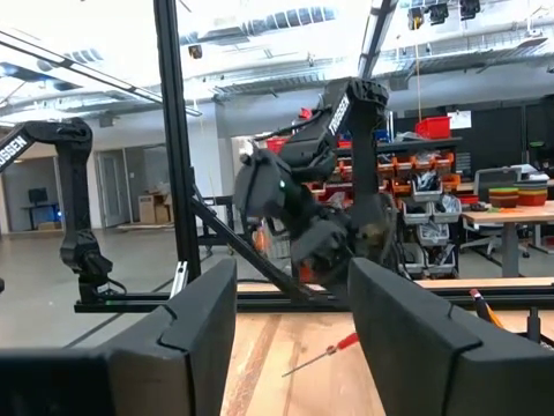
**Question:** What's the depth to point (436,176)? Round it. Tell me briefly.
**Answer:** 2.2 m or so.

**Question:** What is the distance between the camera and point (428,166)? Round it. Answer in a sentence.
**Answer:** The camera is 2.2 m from point (428,166).

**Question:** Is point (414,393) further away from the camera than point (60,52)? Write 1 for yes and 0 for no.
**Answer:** 0

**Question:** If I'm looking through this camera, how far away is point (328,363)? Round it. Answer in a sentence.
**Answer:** It's roughly 0.5 m from the lens.

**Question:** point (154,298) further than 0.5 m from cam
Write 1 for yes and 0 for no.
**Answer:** 1

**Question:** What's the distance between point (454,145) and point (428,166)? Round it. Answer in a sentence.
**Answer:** My estimate is 0.2 m.

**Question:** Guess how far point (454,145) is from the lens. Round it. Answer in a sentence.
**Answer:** The depth is 2.2 m.

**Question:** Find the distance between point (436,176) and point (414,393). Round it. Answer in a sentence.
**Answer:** It comes to 2.3 m.

